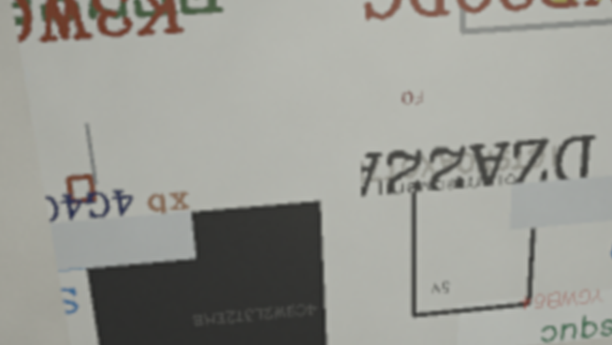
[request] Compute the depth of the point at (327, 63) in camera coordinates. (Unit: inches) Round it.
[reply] 7
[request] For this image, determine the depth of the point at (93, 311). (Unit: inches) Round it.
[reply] 8
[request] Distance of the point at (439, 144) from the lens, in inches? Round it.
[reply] 8
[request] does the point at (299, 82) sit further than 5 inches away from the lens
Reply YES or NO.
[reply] YES
